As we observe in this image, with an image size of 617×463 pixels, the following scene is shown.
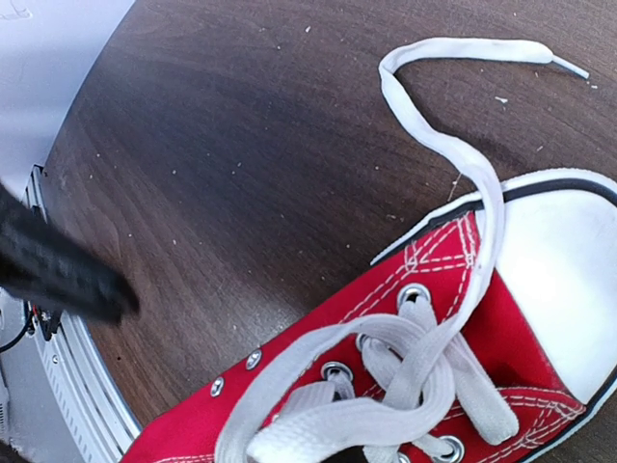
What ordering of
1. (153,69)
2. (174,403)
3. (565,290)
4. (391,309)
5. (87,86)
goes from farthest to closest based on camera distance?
1. (87,86)
2. (153,69)
3. (174,403)
4. (391,309)
5. (565,290)

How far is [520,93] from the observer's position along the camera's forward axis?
4.53 inches

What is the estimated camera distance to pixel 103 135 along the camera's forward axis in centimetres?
27.3

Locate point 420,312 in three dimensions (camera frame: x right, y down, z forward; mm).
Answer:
(28, 21, 80)

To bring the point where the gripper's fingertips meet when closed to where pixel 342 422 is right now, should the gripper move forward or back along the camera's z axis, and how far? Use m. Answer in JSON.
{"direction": "back", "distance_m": 0.033}

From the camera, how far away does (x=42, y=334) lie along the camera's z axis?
0.872 ft

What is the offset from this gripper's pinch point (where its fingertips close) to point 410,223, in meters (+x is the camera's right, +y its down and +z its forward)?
(0.038, -0.057, 0.037)

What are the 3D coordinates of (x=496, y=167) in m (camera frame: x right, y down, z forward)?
(0.074, -0.025, 0.116)

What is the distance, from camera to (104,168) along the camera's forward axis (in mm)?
257

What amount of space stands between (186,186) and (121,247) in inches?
3.22

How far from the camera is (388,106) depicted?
5.61 inches

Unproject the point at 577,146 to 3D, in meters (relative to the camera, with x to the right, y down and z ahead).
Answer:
(0.109, -0.034, 0.101)

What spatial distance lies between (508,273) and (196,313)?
0.16 metres

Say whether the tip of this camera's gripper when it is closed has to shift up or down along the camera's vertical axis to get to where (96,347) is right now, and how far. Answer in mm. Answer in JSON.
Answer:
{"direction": "down", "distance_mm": 45}

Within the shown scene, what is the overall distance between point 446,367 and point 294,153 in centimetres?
12.3

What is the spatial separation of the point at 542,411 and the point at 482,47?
0.15 m

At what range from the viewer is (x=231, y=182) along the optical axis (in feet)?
0.58

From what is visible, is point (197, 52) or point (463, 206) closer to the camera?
point (463, 206)

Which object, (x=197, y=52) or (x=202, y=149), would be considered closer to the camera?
(x=202, y=149)

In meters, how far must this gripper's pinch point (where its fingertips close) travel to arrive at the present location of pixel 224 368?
0.09

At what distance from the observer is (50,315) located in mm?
259

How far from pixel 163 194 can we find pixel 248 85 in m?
0.09

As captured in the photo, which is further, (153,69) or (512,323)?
(153,69)

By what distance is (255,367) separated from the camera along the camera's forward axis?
0.10m

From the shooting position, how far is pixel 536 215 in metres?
0.07

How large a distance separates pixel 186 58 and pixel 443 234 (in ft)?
0.80

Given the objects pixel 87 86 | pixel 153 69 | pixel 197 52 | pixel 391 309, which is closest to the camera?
pixel 391 309
